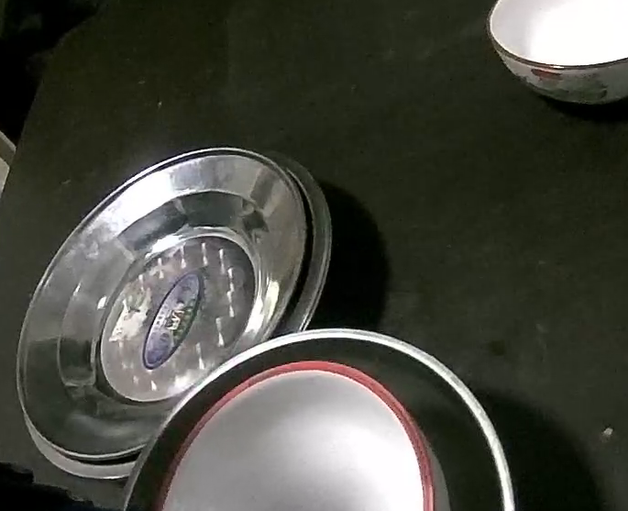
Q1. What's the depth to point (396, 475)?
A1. 15.7 cm

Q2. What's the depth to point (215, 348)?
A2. 28.2 cm

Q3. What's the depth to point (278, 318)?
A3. 24.7 cm

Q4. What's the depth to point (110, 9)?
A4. 66.1 cm

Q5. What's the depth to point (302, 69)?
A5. 40.3 cm

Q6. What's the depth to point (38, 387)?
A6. 29.6 cm

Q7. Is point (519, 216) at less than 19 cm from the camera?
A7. No

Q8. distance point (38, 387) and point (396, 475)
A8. 20.5 cm

